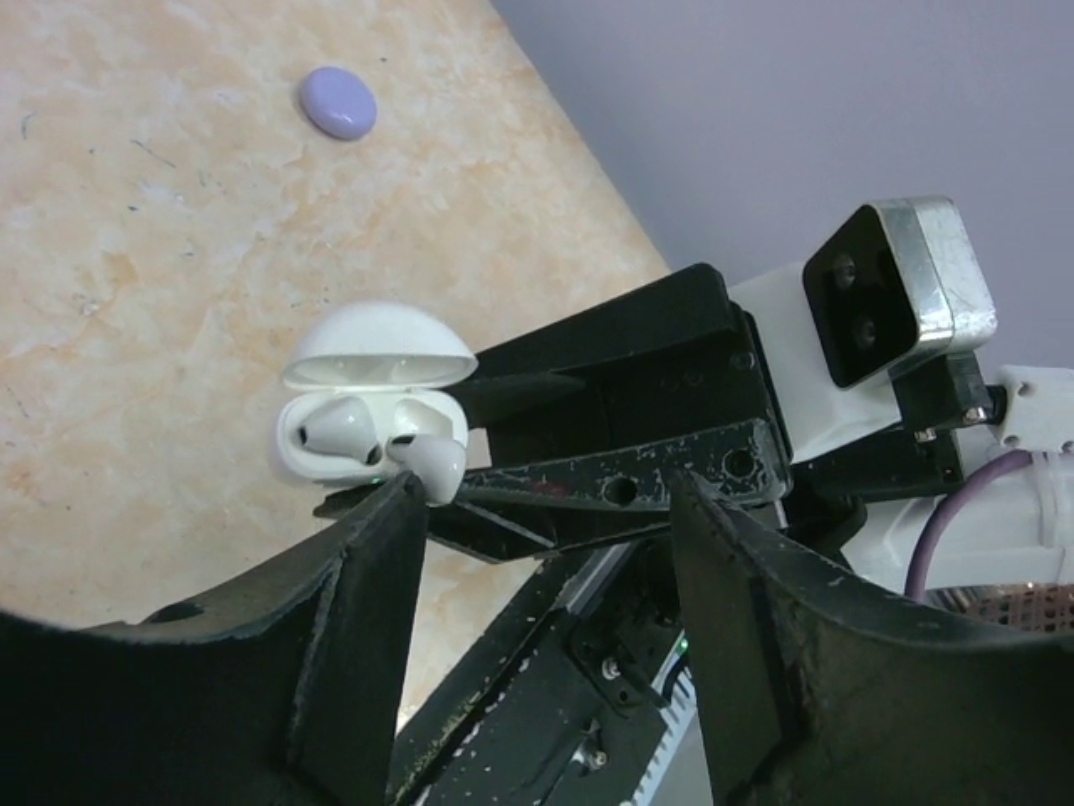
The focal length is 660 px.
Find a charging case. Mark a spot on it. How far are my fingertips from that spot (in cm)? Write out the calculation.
Where the fingertips would meet: at (549, 488), depth ≈ 14.9 cm
Charging case: at (386, 353), depth ≈ 14.7 cm
Ahead = object depth - fingertip depth = 14.7 - 14.9 = -0.2 cm
Right of the fingertips ≈ -3.6 cm
Down from the fingertips ≈ -3.0 cm
Straight-line distance = √(ahead² + right² + down²) = √((-0.2)² + (-3.6)² + (-3.0)²) = 4.7 cm
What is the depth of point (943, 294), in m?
0.154
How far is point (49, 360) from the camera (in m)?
0.299
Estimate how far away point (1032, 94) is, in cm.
46.9
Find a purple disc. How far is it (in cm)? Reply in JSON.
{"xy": [338, 99], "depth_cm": 43.1}
